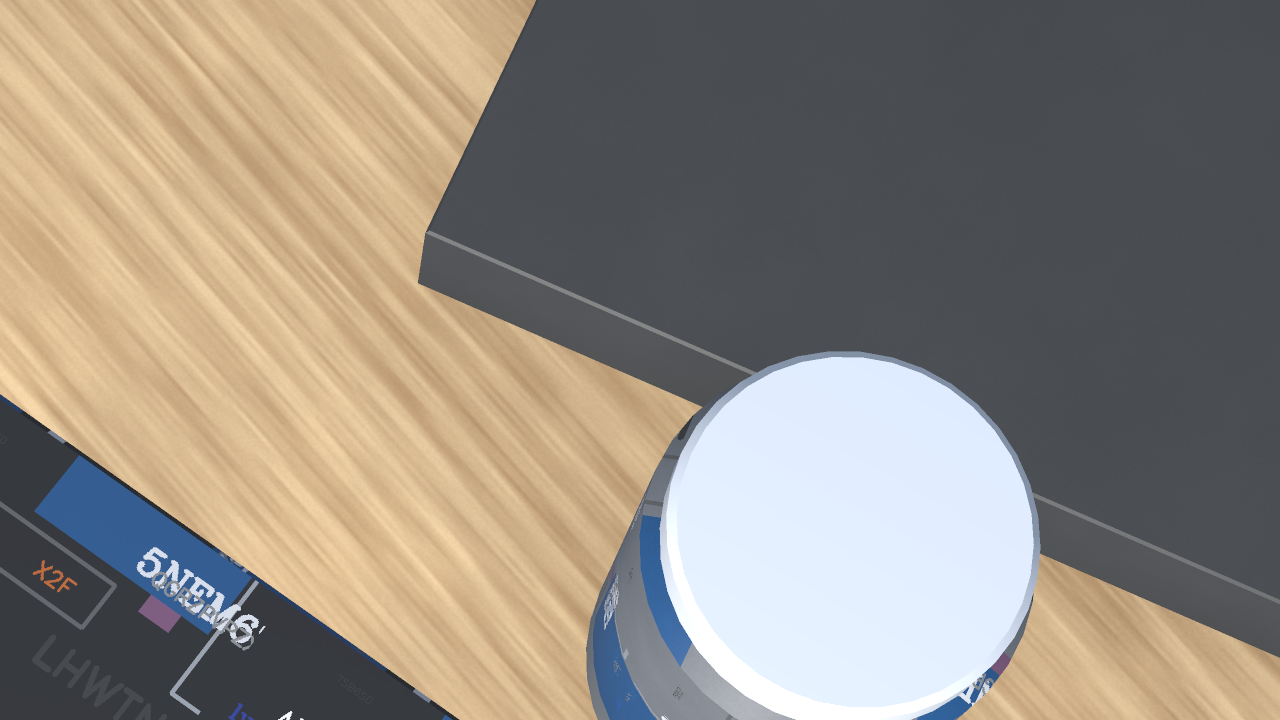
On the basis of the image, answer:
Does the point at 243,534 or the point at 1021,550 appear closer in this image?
the point at 1021,550

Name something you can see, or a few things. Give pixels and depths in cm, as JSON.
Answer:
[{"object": "jar", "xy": [820, 555], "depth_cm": 63.2}]

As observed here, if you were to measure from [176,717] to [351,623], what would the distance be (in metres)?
0.312

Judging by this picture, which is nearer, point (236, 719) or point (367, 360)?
point (236, 719)

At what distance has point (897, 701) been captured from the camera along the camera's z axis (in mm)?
624

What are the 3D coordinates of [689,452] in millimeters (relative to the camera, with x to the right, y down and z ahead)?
(11, 20, 636)

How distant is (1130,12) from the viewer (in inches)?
31.30

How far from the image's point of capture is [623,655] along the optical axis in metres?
0.690

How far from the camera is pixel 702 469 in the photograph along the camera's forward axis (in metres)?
0.635

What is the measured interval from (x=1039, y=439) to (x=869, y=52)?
0.114 meters

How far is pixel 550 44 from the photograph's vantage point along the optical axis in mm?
771

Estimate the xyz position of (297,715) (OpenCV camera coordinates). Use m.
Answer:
(-0.052, 0.054, 0.448)

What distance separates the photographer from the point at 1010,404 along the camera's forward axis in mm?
755

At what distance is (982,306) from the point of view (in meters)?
0.763

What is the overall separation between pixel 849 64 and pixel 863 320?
0.235 ft

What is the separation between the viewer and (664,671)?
2.153ft

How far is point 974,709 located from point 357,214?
0.210 meters

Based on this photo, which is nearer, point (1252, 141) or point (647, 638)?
point (647, 638)
